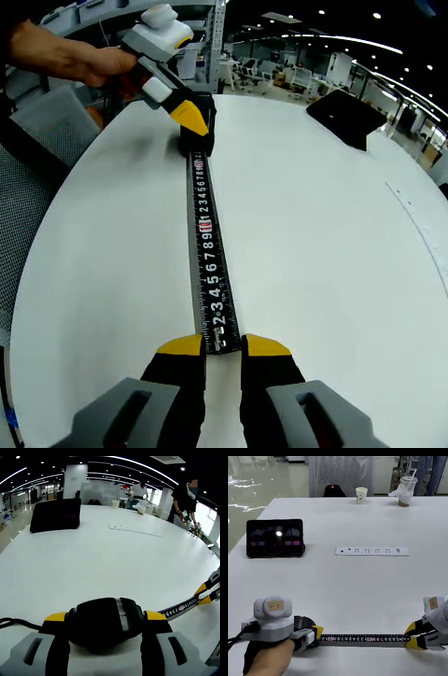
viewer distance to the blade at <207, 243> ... 15.7 cm
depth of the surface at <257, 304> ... 14.2 cm
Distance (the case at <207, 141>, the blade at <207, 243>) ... 15.7 cm
